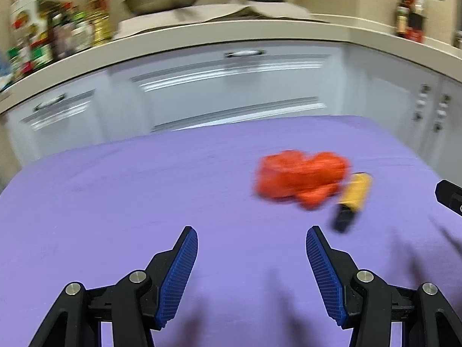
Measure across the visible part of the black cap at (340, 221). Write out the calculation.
True size ≈ 2.6 cm
Opposite edges: (336, 231), (348, 206)
Apparent size = √((348 − 336)² + (231 − 206)²) = 28 px
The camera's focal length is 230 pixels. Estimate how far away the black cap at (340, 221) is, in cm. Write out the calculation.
Depth = focal length × true size / apparent size = 230 × 2.6 / 28 = 21.4 cm
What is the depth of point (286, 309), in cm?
15.6
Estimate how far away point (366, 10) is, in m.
0.730
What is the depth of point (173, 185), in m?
0.274
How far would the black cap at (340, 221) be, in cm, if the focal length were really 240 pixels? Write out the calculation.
Depth = focal length × true size / apparent size = 240 × 2.6 / 28 = 22.3 cm
